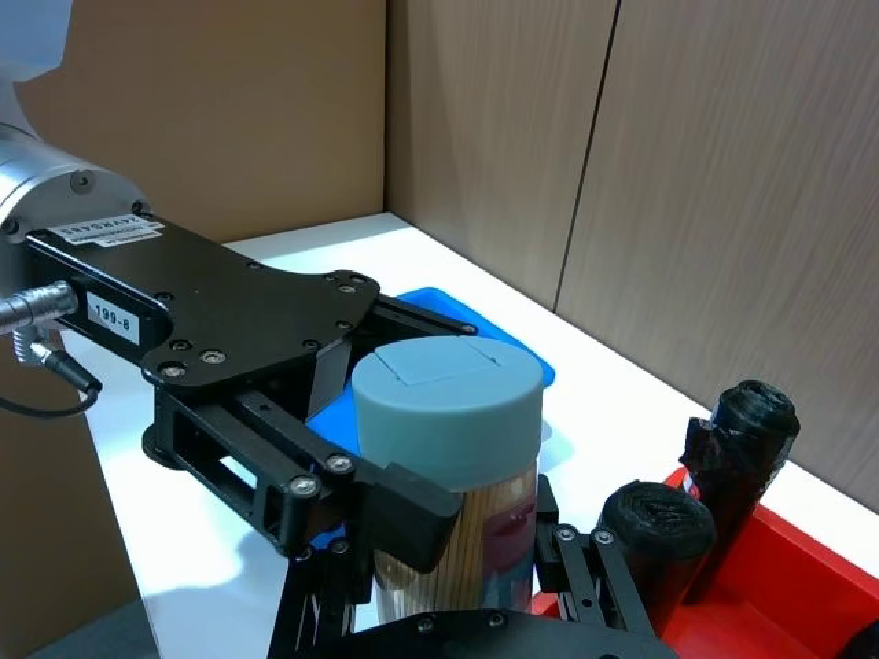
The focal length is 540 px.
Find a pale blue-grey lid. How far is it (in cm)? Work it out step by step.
Position in the image: (447, 404)
Endpoints: (357, 413), (540, 413)
Apparent size = 540 - 357 = 183 px
Physical size ≈ 4.2 cm
Distance = focal length * physical size / apparent size = 540 * 4.2 / 183 = 12.4 cm
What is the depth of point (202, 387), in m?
0.120
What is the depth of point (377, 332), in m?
0.185
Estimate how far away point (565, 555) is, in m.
0.134
